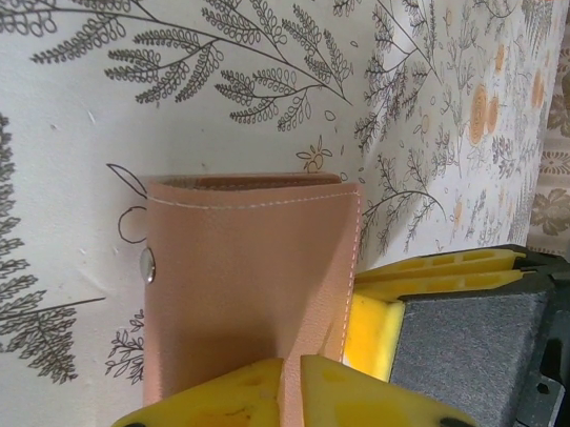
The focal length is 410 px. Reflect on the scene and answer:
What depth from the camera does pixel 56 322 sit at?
7.5 cm

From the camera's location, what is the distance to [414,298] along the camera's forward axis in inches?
4.55

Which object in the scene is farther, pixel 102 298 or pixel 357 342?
pixel 357 342

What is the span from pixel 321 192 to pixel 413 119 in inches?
4.04

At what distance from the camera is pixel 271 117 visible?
0.371 ft

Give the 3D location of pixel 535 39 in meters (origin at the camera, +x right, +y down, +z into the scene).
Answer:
(0.238, -0.165, 0.390)

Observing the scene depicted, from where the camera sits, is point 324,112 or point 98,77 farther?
point 324,112

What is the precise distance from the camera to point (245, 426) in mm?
64

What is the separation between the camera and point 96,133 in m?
0.076

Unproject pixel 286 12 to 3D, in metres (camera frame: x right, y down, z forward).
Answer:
(0.000, -0.054, 0.111)

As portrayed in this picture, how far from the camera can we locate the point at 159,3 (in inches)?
3.23

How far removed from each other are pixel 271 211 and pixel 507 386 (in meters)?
0.078

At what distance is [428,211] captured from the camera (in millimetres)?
226

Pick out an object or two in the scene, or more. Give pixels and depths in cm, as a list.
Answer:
- card holder [251,259]: 9.0 cm

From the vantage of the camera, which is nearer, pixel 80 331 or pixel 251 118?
pixel 80 331

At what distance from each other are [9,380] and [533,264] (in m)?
0.140

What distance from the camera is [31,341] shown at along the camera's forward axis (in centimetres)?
7.2

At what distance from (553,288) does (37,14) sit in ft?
0.406
